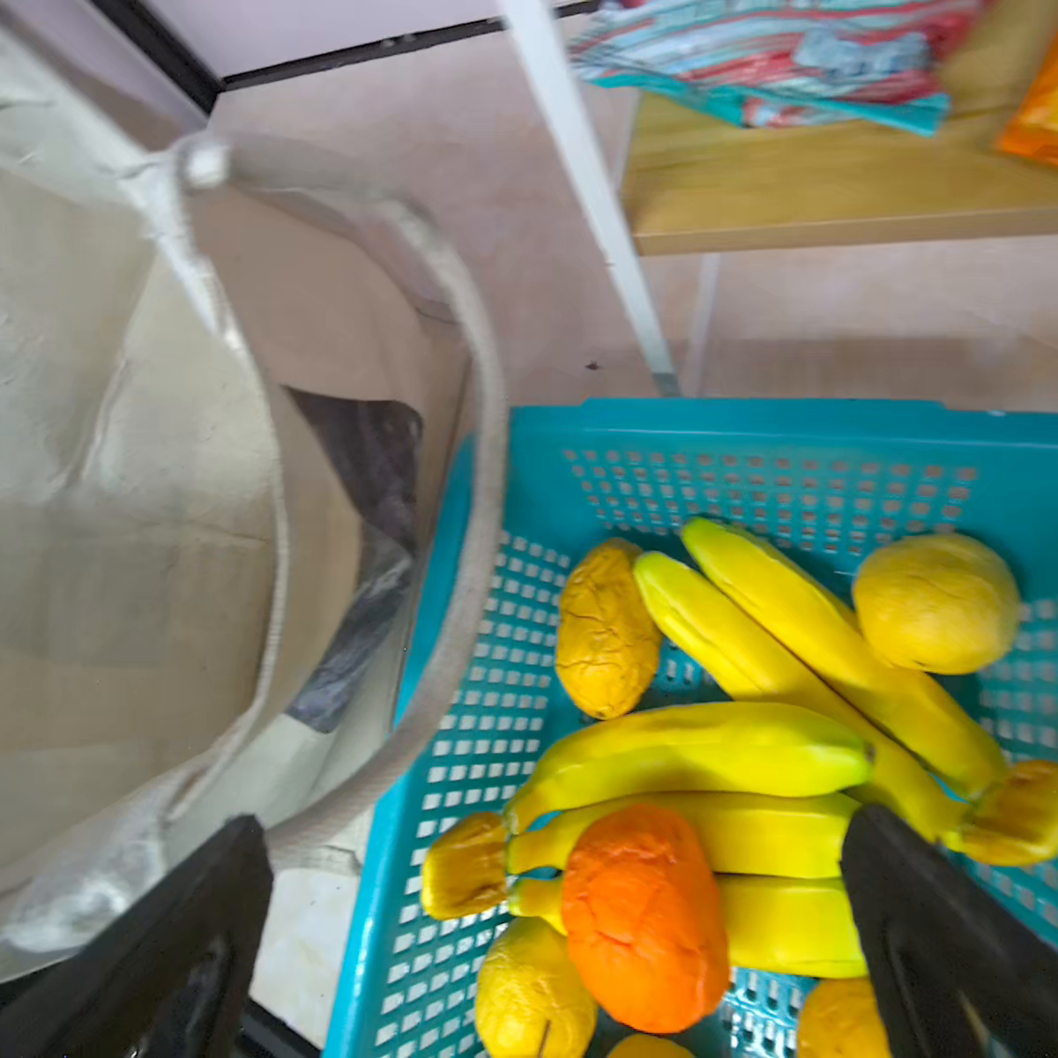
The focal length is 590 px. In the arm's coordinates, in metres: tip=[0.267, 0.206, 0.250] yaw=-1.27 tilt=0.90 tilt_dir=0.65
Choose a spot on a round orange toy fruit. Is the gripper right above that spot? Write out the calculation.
Round orange toy fruit: at (642, 894)
Going straight down, the gripper lands at: (721, 776)
Error right in the picture ~ -0.026 m
Error up in the picture ~ -0.035 m
Picture right, in the arm's axes = (cos(yaw), sin(yaw)) = (cos(-1.27), sin(-1.27)) = (0.296, -0.955)
Picture up, in the arm's axes = (-sin(yaw), cos(yaw)) = (0.955, 0.296)
Move = error right * picture right + error up * picture up = -0.026 * (0.296, -0.955) + (-0.035) * (0.955, 0.296) = (-0.041, 0.014) m
Goal = tip + move = (0.267, 0.206) + (-0.041, 0.014) = (0.226, 0.220) m
Distance to move = sqrt((-0.041)**2 + 0.014**2) = 0.043 m
Lined up (within 0.02 m)? 0.043 >= 0.02, so no
